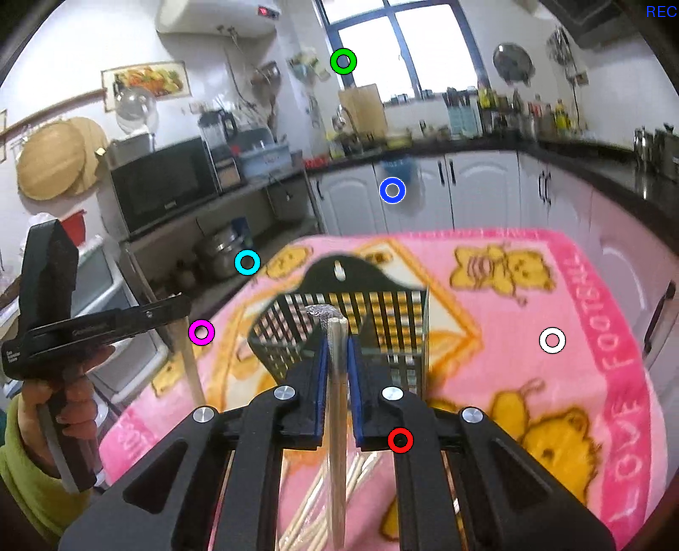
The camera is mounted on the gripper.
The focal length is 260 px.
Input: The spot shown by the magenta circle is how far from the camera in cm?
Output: 50.6 centimetres
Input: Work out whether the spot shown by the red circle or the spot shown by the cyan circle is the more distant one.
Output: the spot shown by the cyan circle
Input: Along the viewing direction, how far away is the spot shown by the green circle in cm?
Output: 157.4 centimetres
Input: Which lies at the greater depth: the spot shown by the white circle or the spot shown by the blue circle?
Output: the spot shown by the blue circle
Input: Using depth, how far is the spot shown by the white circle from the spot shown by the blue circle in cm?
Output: 129.4 centimetres
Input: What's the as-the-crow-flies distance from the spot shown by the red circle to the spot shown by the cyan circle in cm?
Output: 122.8 centimetres
